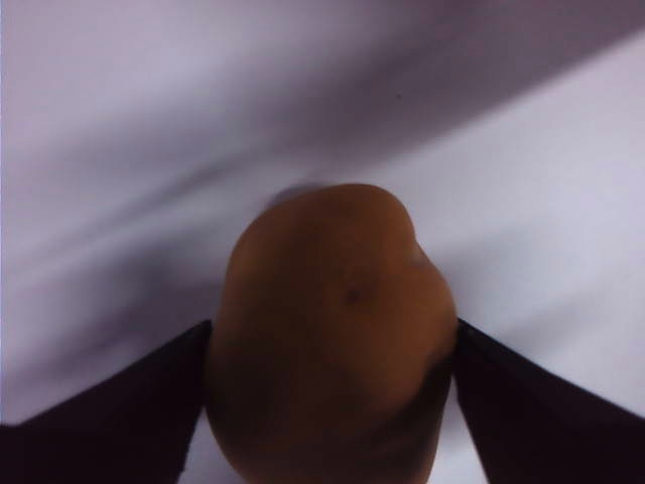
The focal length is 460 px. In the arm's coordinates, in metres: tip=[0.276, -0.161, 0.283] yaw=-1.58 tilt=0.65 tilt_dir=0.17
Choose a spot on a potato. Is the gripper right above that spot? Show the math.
Potato: at (339, 332)
Spot straight below the gripper: (329, 335)
Offset right in the picture ≈ 0.007 m
Offset up in the picture ≈ -0.003 m
Picture right, in the arm's axes = (cos(yaw), sin(yaw)) = (cos(-1.58), sin(-1.58)) = (-0.009, -1.000)
Picture up, in the arm's axes = (-sin(yaw), cos(yaw)) = (1.000, -0.009)
Move = offset right × picture right + offset up × picture up = 0.007 × (-0.009, -1.000) + (-0.003) × (1.000, -0.009) = (-0.003, -0.007) m
New position = tip + move = (0.276, -0.161) + (-0.003, -0.007) = (0.273, -0.168) m
Distance to move = √((-0.003)² + (-0.007)²) = 0.008 m
Lined up (within 0.02 m)? 0.008 < 0.02, so yes
